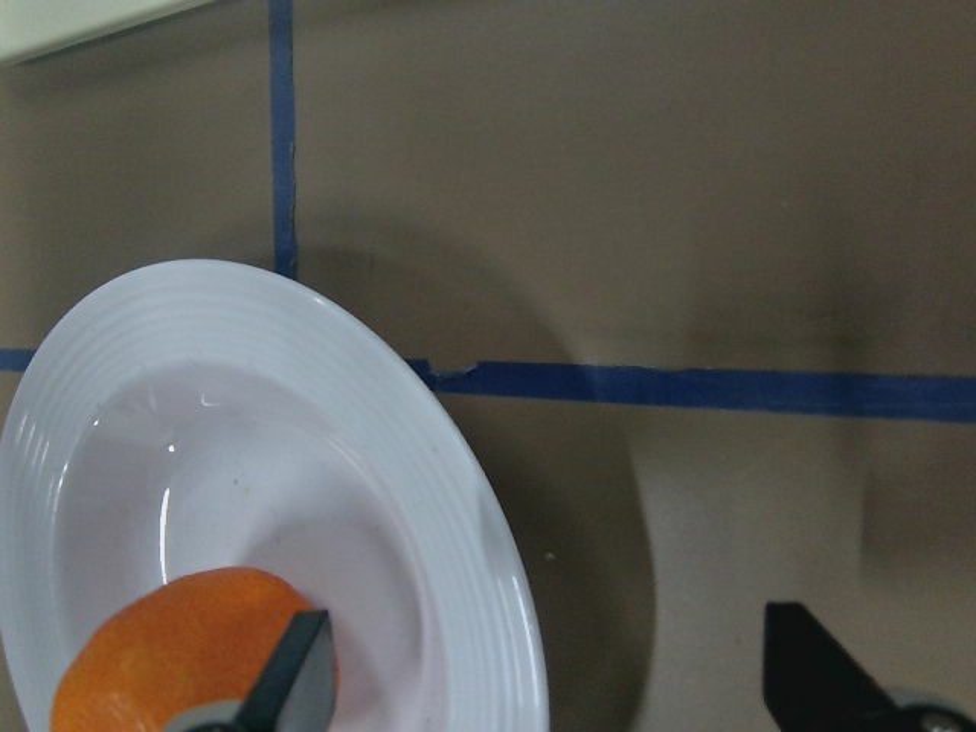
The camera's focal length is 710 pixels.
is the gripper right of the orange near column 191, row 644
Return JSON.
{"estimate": true}

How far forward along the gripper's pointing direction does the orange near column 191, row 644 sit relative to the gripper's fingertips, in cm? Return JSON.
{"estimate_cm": 1.4}

